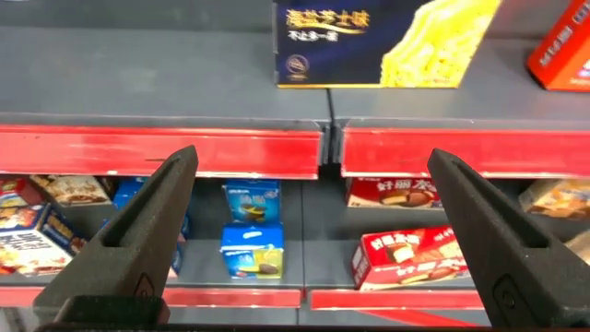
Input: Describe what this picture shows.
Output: Two dark gripper fingers reach toward grey store shelves with red front edges, stocked with colourful boxed goods.
Input: Find out if the red rail seen at (x=158, y=151) is farther than 0.1m from the camera
Output: Yes.
Input: quick check: pixel (x=572, y=32) or pixel (x=84, y=56) closer to cam? Reply in plain English.
Output: That's pixel (x=572, y=32).
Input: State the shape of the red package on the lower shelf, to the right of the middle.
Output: A rectangular box
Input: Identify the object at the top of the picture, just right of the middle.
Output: It is a dark blue and yellow snack box with Chinese writing on it.
